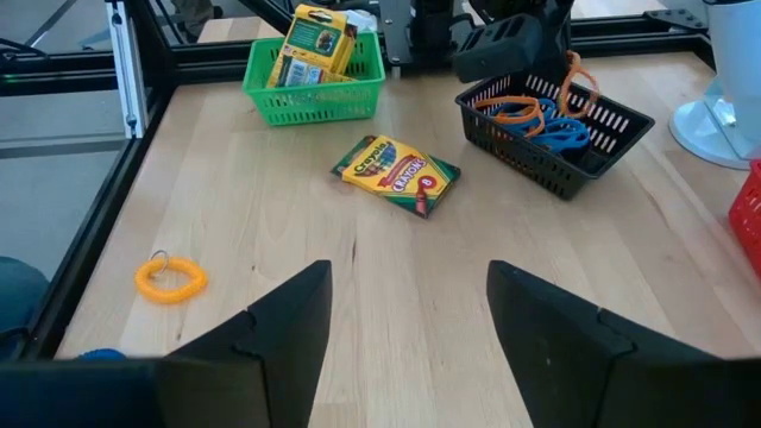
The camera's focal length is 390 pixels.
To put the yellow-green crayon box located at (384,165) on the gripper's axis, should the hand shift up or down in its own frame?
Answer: down
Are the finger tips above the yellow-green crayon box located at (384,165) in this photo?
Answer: no
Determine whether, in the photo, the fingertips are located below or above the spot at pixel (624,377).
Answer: above
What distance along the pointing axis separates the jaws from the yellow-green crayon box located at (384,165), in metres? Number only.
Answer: 0.289
